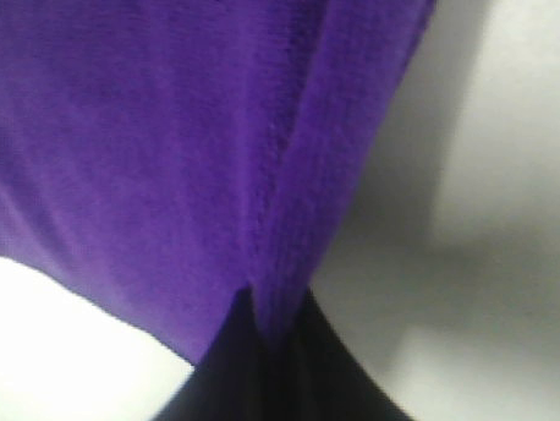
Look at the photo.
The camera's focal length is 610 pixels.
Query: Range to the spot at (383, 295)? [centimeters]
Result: 10.2 centimeters.
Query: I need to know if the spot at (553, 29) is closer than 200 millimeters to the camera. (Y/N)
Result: Y.
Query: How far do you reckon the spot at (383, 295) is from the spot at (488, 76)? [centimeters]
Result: 4.0 centimeters.
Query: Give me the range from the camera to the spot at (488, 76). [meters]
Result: 0.079 meters.
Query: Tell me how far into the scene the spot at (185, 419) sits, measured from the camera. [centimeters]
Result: 7.6 centimeters.
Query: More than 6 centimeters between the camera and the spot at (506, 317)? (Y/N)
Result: Y.
